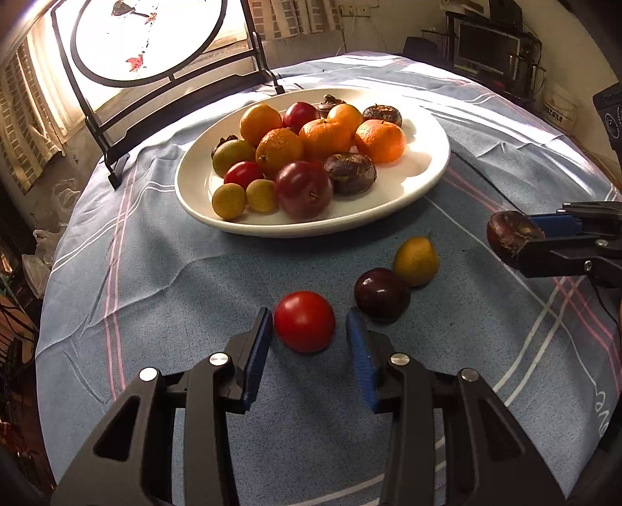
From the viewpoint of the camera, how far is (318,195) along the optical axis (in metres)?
0.15

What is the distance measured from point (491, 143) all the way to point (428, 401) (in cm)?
28.2

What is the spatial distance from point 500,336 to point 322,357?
10.6 centimetres

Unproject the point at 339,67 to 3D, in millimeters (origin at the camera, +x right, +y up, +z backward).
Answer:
(81, 494, -484)

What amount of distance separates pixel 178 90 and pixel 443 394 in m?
1.24

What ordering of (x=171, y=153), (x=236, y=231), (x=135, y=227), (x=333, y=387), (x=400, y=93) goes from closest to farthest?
1. (x=333, y=387)
2. (x=236, y=231)
3. (x=135, y=227)
4. (x=171, y=153)
5. (x=400, y=93)

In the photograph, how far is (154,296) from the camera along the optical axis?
0.512 feet

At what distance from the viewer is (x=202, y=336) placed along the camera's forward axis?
0.436ft

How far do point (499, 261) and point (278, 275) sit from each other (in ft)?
0.50

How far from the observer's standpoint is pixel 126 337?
13.8 centimetres

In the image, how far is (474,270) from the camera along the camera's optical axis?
0.418ft

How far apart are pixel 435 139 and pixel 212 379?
0.23 meters

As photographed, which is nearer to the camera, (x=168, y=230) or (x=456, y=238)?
(x=456, y=238)

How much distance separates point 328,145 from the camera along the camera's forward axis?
0.18 metres

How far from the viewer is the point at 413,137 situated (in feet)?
0.66

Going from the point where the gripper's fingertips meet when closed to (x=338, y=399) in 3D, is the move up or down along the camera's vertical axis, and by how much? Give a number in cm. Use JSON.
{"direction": "down", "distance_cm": 3.6}

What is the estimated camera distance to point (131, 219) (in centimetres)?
21.9

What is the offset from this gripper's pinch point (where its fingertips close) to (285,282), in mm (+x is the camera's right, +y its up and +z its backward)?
(-14, 19, -14)

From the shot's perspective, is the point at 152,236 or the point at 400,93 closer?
the point at 152,236

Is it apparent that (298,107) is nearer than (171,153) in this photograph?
Yes

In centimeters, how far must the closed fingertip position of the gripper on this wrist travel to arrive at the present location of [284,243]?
5.7

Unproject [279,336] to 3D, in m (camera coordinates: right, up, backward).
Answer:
(-0.015, -0.041, -0.115)

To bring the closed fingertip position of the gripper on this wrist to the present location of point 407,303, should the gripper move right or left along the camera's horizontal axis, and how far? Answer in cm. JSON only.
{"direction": "right", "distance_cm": 5.2}

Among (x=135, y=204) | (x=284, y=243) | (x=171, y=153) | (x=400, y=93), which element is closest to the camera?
(x=284, y=243)

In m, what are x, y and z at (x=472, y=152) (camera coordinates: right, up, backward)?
(0.181, 0.114, -0.200)

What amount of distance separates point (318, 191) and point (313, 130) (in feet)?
0.22

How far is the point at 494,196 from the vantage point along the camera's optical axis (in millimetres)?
160
